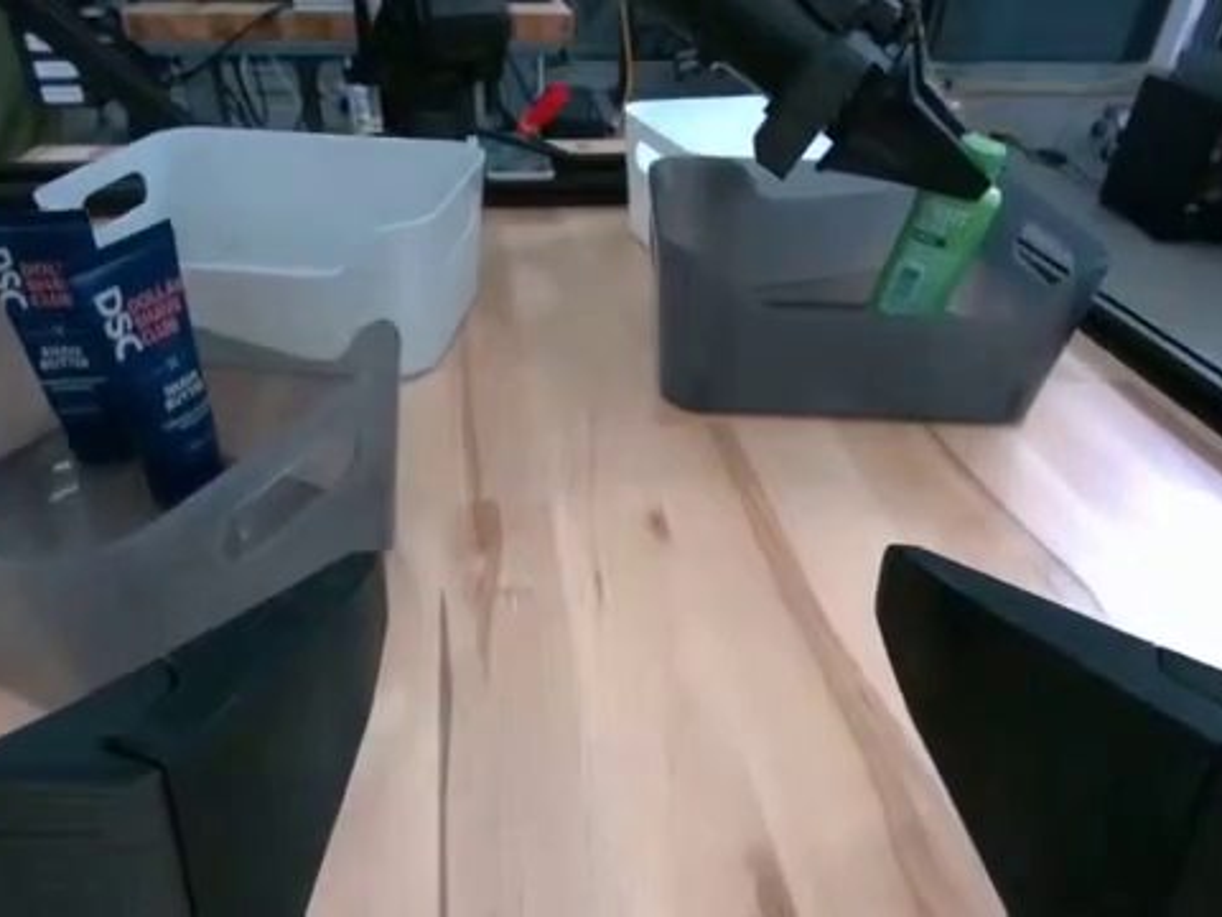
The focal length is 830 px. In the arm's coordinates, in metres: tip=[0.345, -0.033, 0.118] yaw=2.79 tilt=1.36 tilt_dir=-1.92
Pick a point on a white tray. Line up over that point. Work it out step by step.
White tray: at (314, 217)
Where the gripper would land: below the picture
Error right in the picture ≈ -0.167 m
Error up in the picture ≈ 0.409 m
Picture right, in the arm's axes = (cos(yaw), sin(yaw)) = (cos(2.79), sin(2.79)) = (-0.939, 0.344)
Picture up, in the arm's axes = (-sin(yaw), cos(yaw)) = (-0.344, -0.939)
Move = error right * picture right + error up * picture up = -0.167 * (-0.939, 0.344) + 0.409 * (-0.344, -0.939) = (0.016, -0.441) m
New position = tip + move = (0.345, -0.033) + (0.016, -0.441) = (0.361, -0.474) m
Length of the move = sqrt(0.016^2 + (-0.441)^2) = 0.441 m
Lined up already (within 0.02 m)? 0.441 >= 0.02, so no
